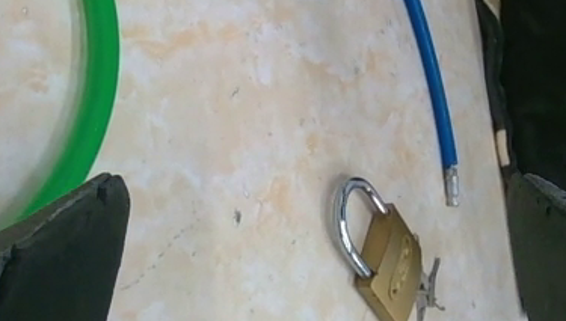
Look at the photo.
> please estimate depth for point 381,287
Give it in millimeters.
411 millimeters
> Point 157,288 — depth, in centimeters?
28.1 centimeters
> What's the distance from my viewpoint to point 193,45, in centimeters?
31.8 centimeters
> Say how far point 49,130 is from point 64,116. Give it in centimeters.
0.9 centimeters
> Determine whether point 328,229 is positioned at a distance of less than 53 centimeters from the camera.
yes
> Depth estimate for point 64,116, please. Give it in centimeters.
25.3 centimeters
